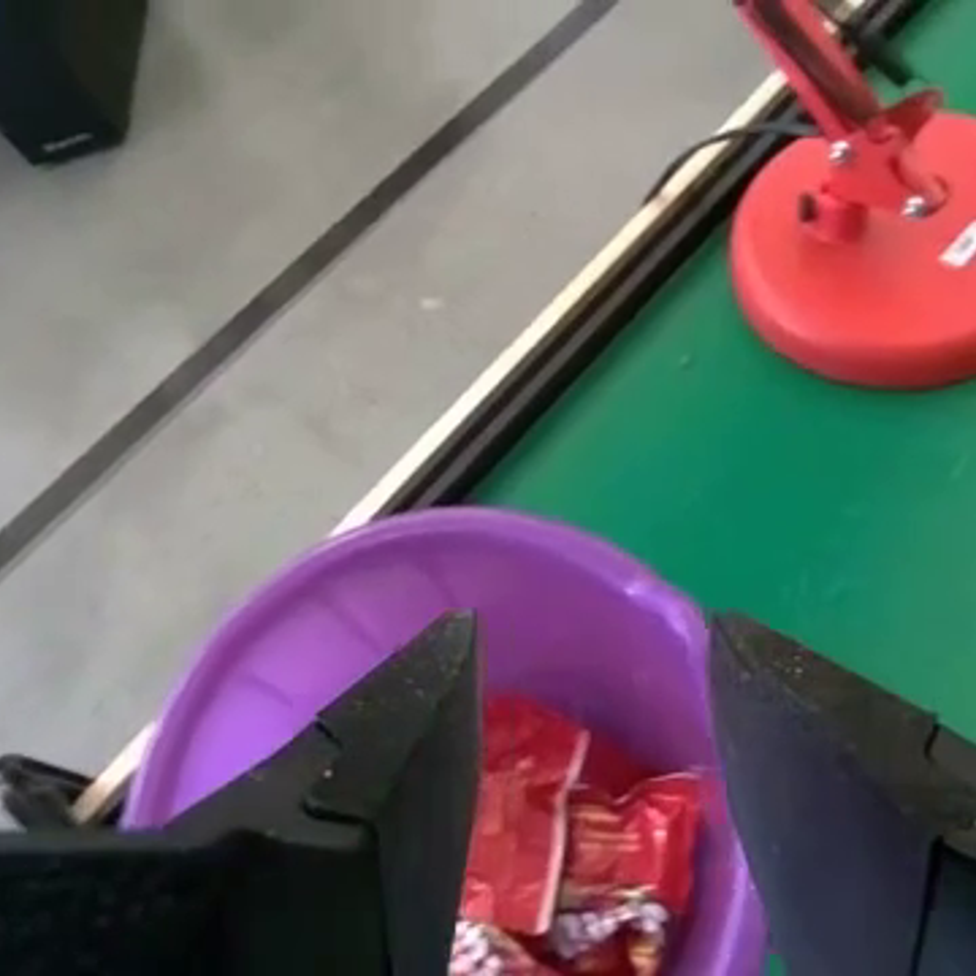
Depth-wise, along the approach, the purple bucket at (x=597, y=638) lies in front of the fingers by 14 cm.
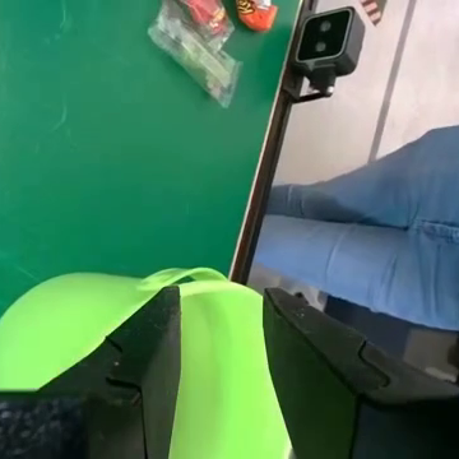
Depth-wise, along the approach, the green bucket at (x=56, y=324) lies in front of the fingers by 6 cm.
